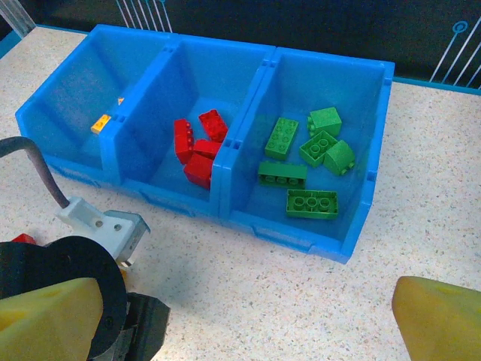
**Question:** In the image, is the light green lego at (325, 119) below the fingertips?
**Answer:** No.

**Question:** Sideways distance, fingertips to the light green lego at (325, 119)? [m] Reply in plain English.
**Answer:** To be in line with the light green lego at (325, 119), the fingertips should slide 0.12 metres to the right.

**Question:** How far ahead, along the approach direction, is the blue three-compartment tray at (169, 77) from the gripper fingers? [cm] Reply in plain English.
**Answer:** The gripper's remaining advance to be level with the blue three-compartment tray at (169, 77) is 38 centimetres.

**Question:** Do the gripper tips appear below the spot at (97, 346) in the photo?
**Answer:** No.

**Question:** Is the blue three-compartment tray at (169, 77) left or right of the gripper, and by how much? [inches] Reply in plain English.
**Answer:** In the left-right direction, the blue three-compartment tray at (169, 77) is displaced from the claw by 4 inches to the left.

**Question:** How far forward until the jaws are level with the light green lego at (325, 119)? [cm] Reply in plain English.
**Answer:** The forward distance from the fingertips along the gripper's pointing direction to the light green lego at (325, 119) is 35 centimetres.

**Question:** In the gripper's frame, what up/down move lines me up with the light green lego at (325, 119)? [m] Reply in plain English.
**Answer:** For the arm to point straight at the light green lego at (325, 119), its up/down shift in the gripper frame is 0.03 metres down.

